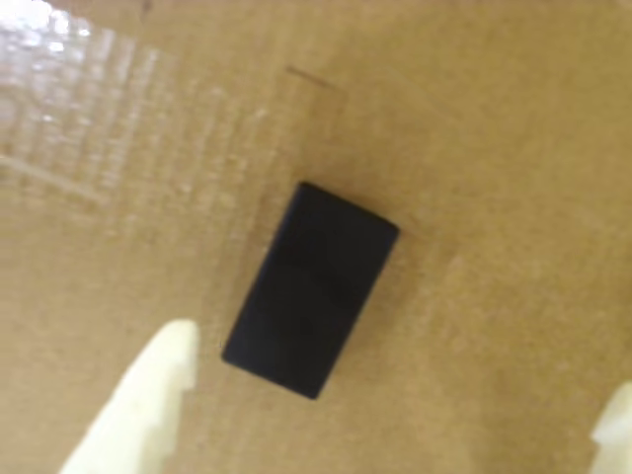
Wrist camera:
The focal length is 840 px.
Input: The black rectangular block — how long is it?
Output: Approx. 3.8 centimeters.
Input: Before I do anything, I need to know how wide the black rectangular block is.
Output: Approx. 2.0 centimeters.
